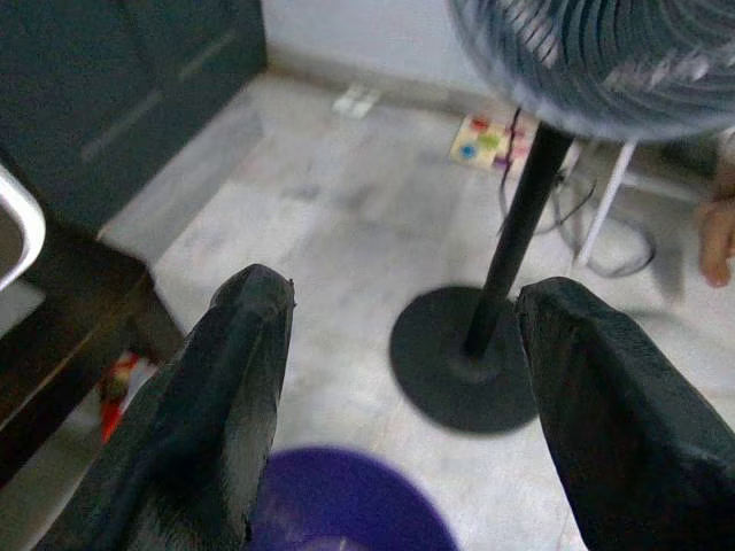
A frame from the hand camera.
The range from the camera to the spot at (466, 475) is twenty-eight inches.
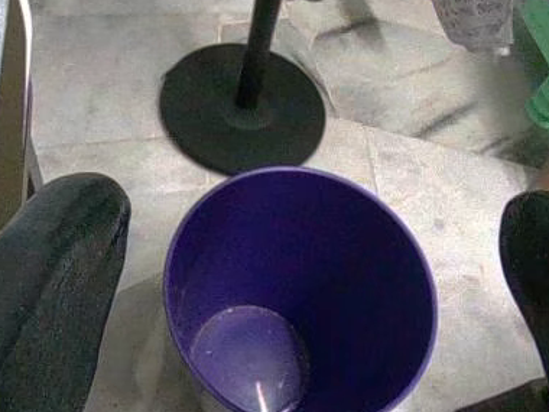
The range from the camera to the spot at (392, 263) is twenty-five inches.
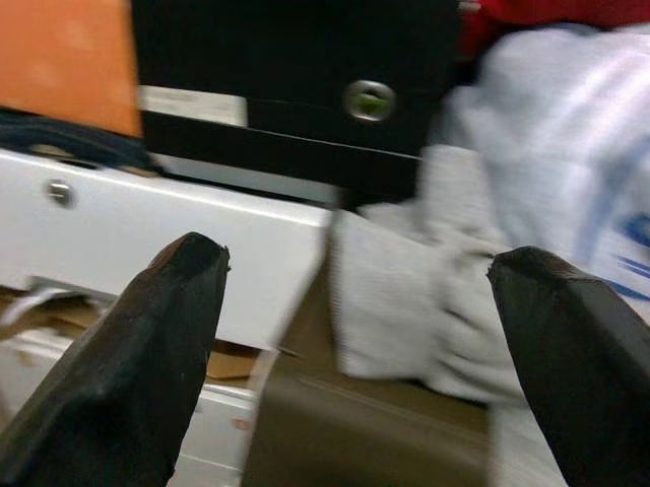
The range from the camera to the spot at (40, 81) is twelve inches.
